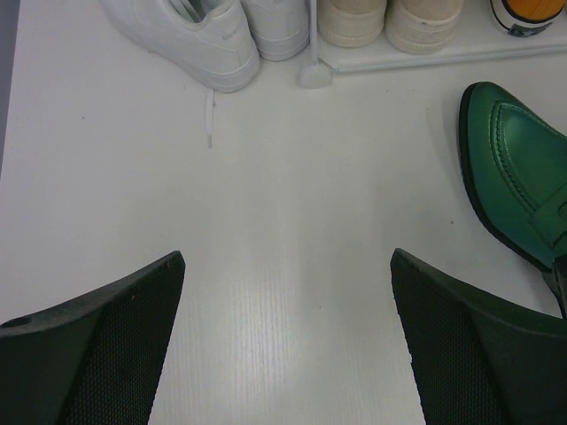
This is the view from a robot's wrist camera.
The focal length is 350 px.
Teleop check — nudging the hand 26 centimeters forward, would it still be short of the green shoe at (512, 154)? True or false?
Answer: false
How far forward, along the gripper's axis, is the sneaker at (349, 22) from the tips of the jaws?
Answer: 32.6 centimeters
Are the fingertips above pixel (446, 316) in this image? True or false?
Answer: true
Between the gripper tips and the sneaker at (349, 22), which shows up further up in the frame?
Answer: the sneaker at (349, 22)
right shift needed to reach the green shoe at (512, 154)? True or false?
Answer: true
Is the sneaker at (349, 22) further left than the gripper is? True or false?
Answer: false
